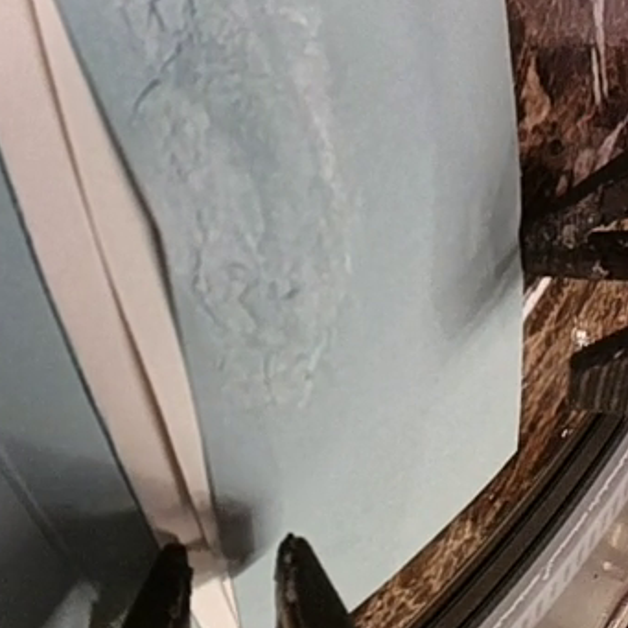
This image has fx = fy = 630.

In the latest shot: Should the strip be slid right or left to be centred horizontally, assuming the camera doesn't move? right
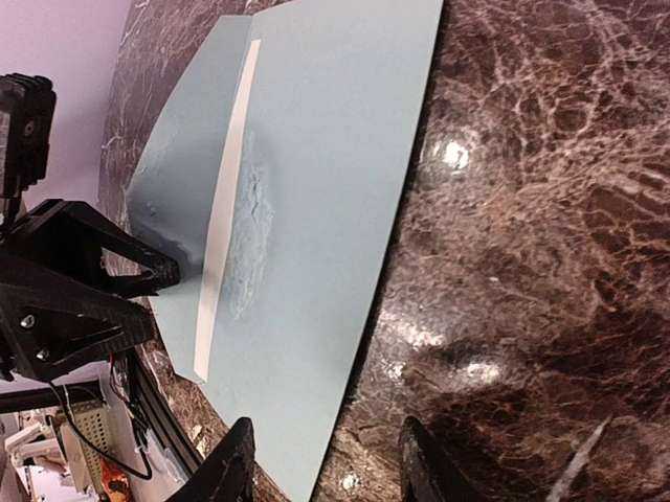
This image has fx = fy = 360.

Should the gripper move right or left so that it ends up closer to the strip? left
